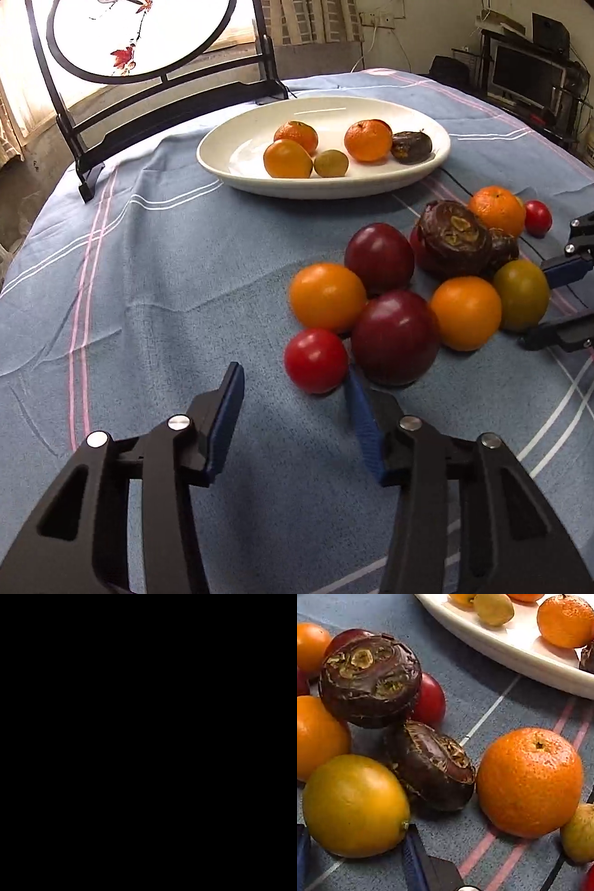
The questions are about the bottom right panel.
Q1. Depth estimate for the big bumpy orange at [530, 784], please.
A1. 4.5 inches

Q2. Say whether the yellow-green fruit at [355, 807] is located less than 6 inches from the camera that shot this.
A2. Yes

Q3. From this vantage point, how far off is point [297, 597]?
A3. 9.2 inches

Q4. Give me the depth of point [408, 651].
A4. 5.0 inches

